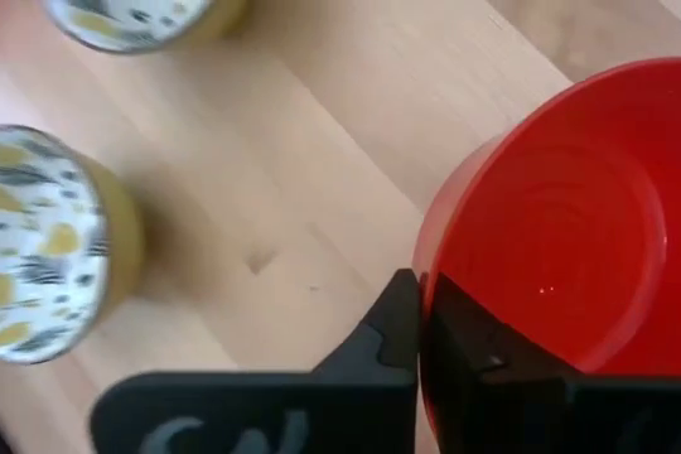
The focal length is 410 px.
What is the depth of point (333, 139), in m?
0.230
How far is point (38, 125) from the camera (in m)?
0.285
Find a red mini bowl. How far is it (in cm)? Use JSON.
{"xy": [605, 222], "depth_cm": 14.2}
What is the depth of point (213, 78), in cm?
24.6
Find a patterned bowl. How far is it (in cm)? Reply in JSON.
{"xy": [59, 218], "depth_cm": 26.3}
